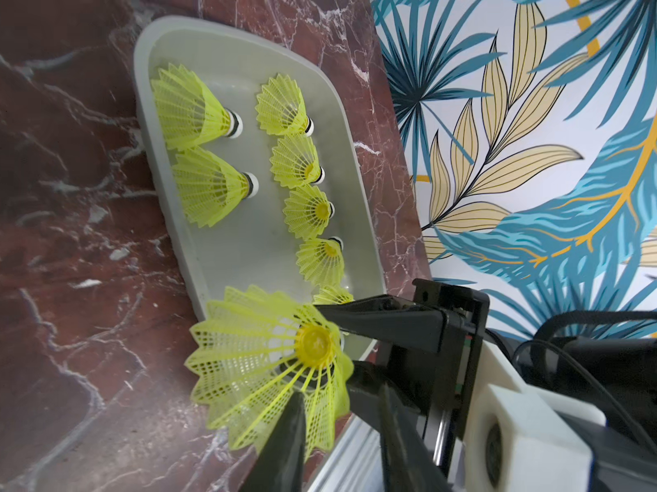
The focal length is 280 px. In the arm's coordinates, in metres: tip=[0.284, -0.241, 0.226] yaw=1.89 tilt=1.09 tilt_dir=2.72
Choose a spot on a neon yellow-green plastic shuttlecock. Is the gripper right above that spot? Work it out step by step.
Neon yellow-green plastic shuttlecock: at (267, 352)
Spot straight below the gripper: (132, 355)
Gap right in the picture ≈ 0.004 m
Gap up in the picture ≈ 0.011 m
Picture right, in the arm's axes = (cos(yaw), sin(yaw)) = (cos(1.89), sin(1.89)) = (-0.314, 0.949)
Picture up, in the arm's axes = (-sin(yaw), cos(yaw)) = (-0.949, -0.314)
Move = gap right · picture right + gap up · picture up = 0.004 · (-0.314, 0.949) + 0.011 · (-0.949, -0.314) = (-0.012, 0.000) m
Target = tip + move = (0.284, -0.241) + (-0.012, 0.000) = (0.272, -0.241) m
Length of the move = √((-0.012)² + 0.000²) = 0.012 m
Lined up (within 0.02 m)? 0.012 < 0.02, so yes
